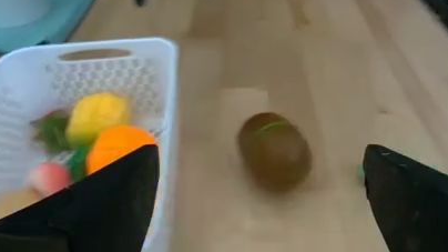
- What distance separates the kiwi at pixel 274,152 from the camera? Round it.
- 26cm
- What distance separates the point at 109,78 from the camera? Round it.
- 32cm
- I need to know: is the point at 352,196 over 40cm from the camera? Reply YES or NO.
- NO
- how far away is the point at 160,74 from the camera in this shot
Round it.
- 31cm
